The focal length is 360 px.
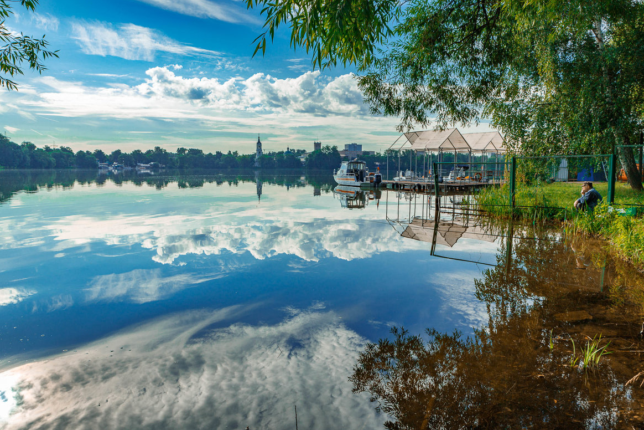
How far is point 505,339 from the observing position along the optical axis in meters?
3.82

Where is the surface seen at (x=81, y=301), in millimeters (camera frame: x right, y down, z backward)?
(-3514, 1257, -5260)

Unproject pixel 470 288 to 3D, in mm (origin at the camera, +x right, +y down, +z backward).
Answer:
(2276, 1133, -5591)

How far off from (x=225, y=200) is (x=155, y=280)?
14.8 m

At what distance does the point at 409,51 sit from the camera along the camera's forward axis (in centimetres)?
858

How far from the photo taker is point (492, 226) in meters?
11.5

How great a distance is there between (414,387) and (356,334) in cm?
114

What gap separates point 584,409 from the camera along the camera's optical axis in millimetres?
2686

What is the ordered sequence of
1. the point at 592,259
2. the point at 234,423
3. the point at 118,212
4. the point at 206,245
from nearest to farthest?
the point at 234,423 < the point at 592,259 < the point at 206,245 < the point at 118,212

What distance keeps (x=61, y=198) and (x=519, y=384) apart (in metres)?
25.4

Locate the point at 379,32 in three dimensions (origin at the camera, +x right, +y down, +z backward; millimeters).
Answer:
(798, -2550, -5087)

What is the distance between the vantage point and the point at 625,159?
1526cm

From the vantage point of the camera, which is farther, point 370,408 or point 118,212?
point 118,212

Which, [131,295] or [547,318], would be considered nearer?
[547,318]

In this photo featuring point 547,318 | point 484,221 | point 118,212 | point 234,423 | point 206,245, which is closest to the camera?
point 234,423

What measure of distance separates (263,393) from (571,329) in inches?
133

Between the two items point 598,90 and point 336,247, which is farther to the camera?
point 598,90

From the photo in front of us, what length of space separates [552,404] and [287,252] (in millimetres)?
5970

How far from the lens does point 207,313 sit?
15.7 feet

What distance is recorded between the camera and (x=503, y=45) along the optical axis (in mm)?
9128

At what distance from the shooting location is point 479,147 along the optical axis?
33893mm

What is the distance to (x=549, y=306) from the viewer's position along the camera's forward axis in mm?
4703

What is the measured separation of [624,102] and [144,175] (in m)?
62.2
